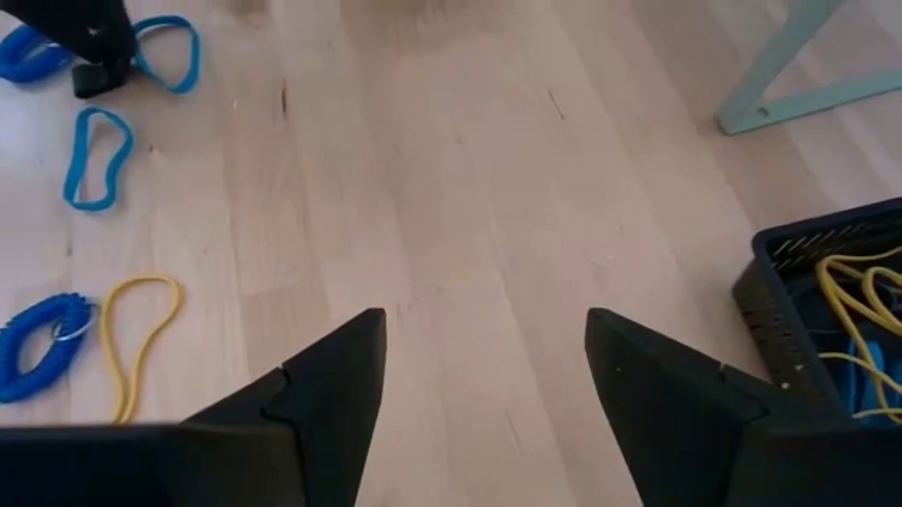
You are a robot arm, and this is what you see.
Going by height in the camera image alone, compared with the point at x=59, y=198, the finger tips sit lower.
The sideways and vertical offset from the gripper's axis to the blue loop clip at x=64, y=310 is 22.0 cm to the left and 6.1 cm down.
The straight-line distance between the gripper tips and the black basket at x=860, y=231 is 20.5 cm.
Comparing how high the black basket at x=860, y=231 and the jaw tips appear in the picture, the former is higher.
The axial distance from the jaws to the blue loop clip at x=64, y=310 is 12.3 cm.
